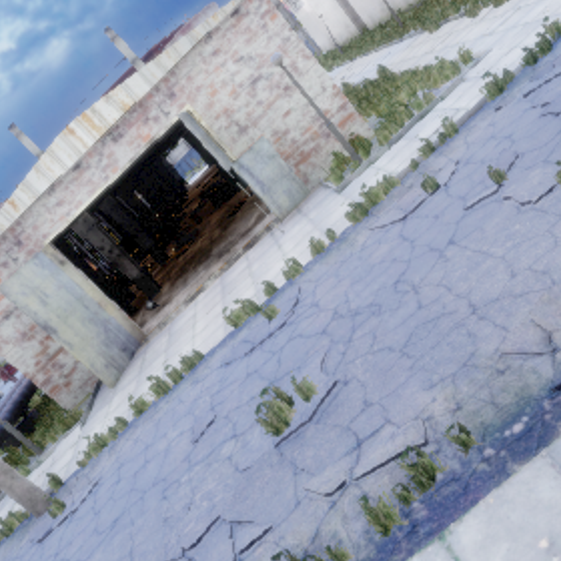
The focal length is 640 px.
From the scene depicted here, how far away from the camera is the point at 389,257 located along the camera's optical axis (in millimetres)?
10305

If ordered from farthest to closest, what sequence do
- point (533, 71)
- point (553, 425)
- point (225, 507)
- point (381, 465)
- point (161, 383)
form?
point (161, 383), point (533, 71), point (225, 507), point (381, 465), point (553, 425)

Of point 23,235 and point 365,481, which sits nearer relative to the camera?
point 365,481

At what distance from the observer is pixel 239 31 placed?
59.1ft

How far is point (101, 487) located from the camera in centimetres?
1183

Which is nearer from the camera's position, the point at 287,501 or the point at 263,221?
the point at 287,501

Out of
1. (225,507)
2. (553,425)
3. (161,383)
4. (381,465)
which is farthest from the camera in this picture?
(161,383)

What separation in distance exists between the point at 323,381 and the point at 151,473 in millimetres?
3994

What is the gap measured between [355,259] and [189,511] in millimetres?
5344

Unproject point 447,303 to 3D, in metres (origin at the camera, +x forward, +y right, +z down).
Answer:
(7.69, 2.04, 0.31)

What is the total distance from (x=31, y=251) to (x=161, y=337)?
4.46 m

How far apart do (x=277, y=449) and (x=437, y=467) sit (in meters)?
2.96

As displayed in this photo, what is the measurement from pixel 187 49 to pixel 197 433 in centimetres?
1144

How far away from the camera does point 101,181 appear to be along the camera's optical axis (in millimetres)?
18547

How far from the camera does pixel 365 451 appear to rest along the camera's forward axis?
6461mm

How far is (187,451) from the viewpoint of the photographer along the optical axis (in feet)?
33.1

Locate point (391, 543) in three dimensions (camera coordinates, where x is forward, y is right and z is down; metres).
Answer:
(5.12, 0.93, 2.20)

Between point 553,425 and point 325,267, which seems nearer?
point 553,425

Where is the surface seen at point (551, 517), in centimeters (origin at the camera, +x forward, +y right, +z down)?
(420, 187, 164)

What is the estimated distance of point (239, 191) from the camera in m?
30.4

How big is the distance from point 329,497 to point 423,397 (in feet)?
4.60

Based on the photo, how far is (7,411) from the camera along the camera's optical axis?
2083 cm

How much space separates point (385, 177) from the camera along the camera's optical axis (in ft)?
42.7
